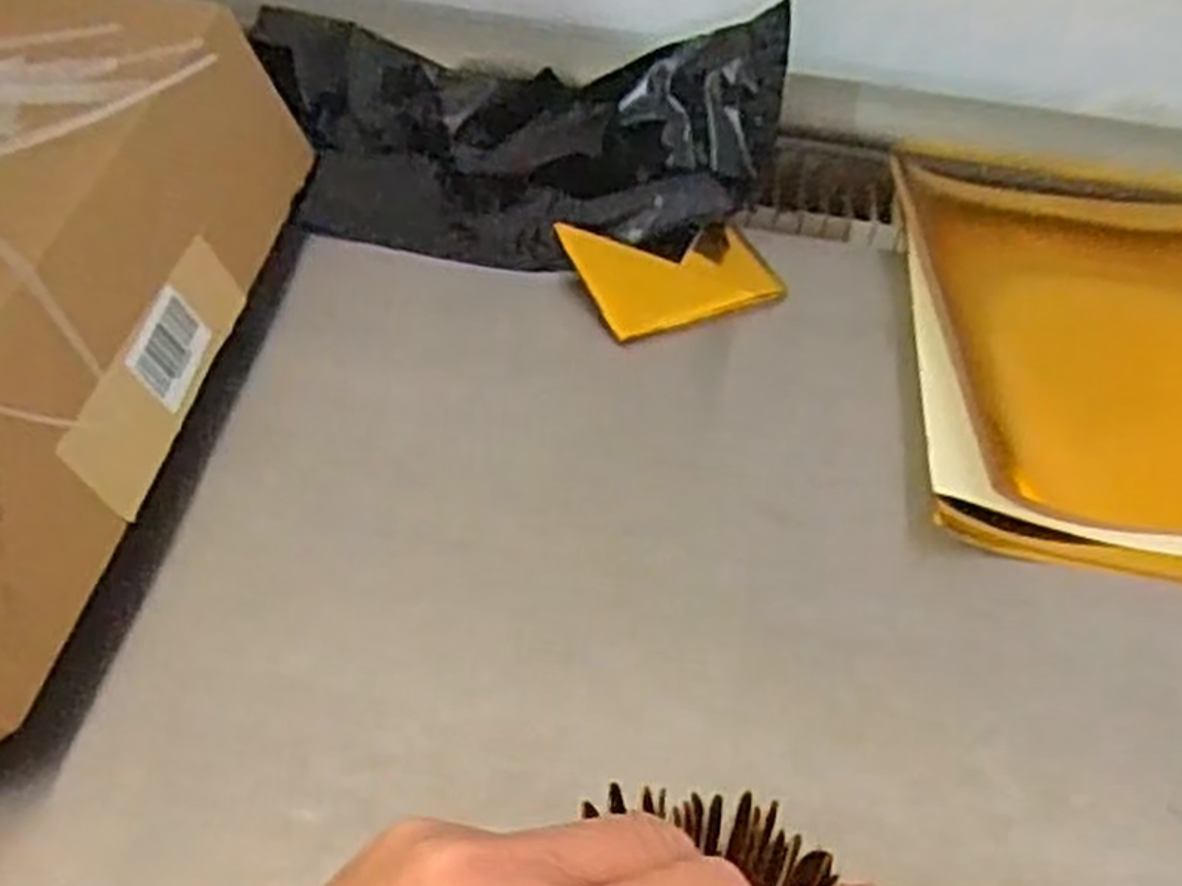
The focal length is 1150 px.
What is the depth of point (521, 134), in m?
0.540
